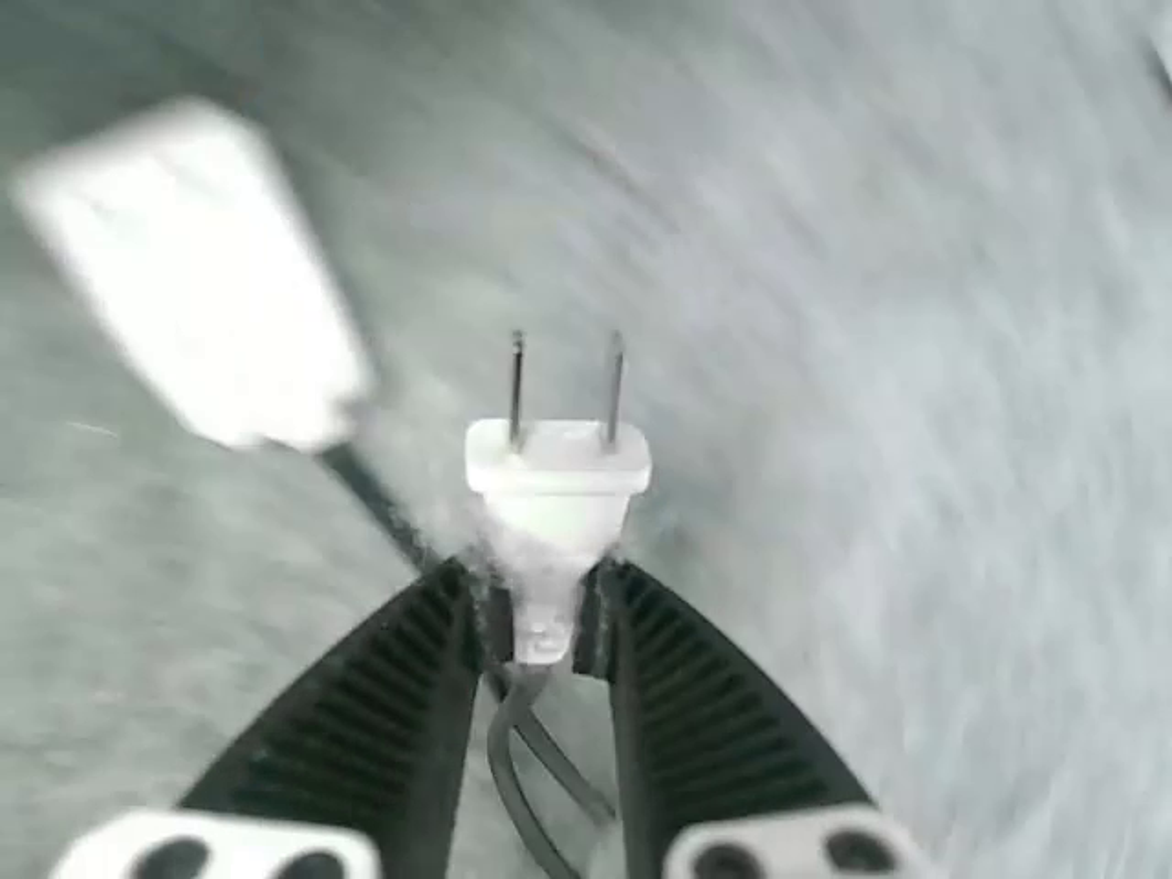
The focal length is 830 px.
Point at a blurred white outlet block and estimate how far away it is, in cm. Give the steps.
Pixel: (193, 275)
Edge pixels: (118, 125), (277, 442)
Size in pixels = sqrt((277 - 118)**2 + (442 - 125)**2) = 355 px
Physical size ~ 6.1 cm
Depth = focal length * physical size / size in pixels = 830 * 6.1 / 355 = 14.3 cm
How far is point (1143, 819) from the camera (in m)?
0.298
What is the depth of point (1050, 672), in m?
0.257
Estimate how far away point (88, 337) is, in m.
0.150
